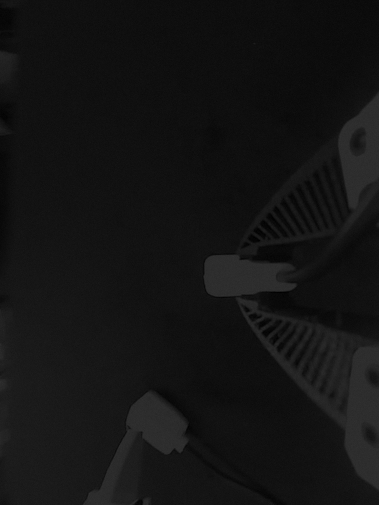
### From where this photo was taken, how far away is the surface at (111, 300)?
33.4 centimeters.

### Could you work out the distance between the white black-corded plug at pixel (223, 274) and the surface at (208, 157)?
14.6 centimeters.

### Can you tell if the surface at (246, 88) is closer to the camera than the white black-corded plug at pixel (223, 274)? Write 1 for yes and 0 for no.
0

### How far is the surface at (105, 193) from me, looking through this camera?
30.8 centimeters.

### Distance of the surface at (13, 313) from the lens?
43.0 centimeters.

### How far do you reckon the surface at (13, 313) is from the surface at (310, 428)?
34.6 centimeters.

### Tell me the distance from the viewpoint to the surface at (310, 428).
25.4 centimeters.

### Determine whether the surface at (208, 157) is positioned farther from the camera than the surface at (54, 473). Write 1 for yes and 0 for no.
0

